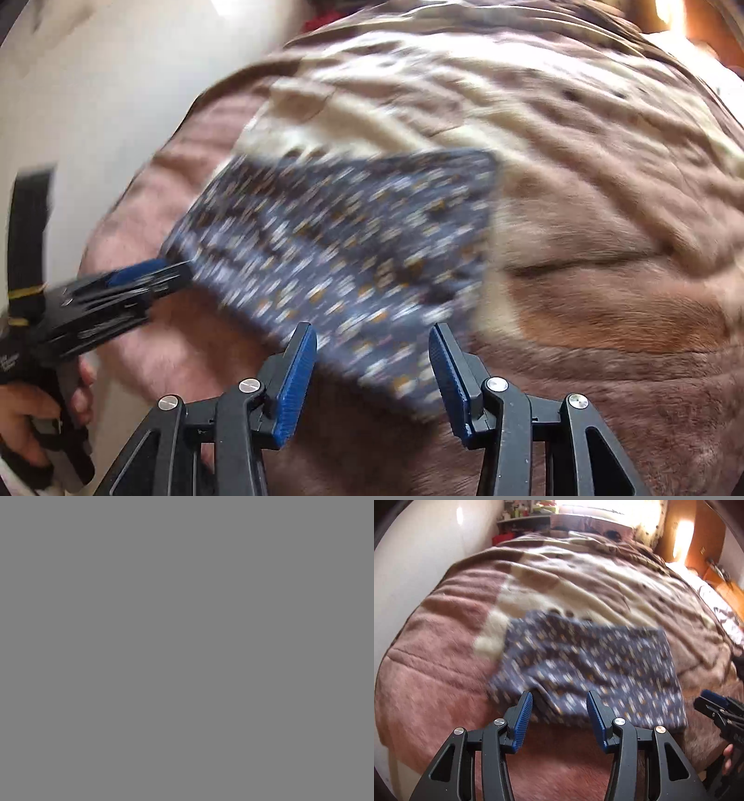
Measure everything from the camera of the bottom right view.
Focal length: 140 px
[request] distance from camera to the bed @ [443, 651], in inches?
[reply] 7.7 inches
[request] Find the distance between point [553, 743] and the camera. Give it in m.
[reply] 0.147 metres
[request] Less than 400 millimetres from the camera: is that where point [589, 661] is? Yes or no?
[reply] yes
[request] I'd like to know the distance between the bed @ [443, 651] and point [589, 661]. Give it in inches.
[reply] 10.1 inches
